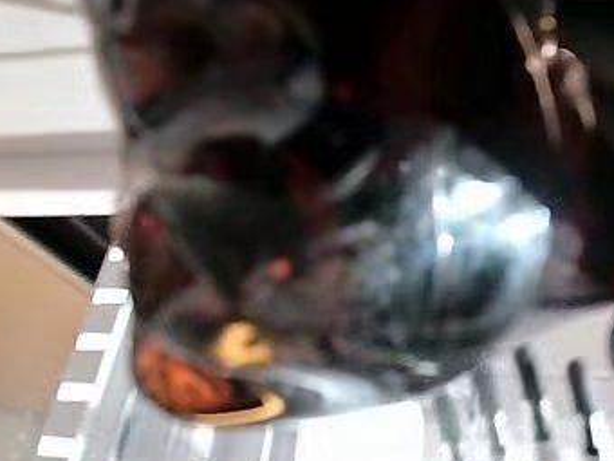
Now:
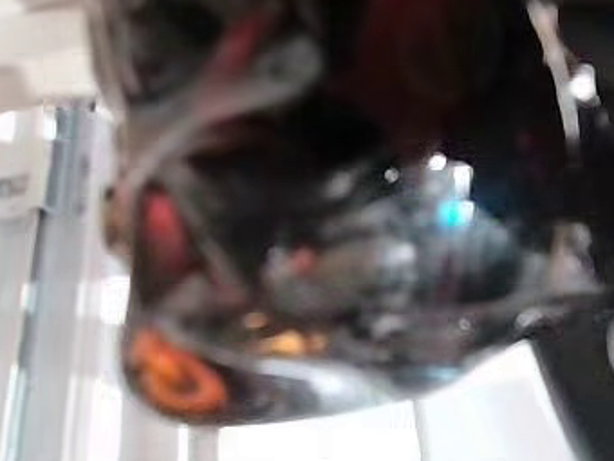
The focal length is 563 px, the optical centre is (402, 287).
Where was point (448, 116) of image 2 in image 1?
moved
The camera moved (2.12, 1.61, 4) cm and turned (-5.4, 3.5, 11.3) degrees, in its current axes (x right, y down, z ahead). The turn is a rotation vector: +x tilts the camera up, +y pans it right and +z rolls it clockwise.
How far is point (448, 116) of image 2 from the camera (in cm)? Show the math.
Same point in image 1: it moved, so can't triangulate
Depth by eye ≈ 8.3 cm
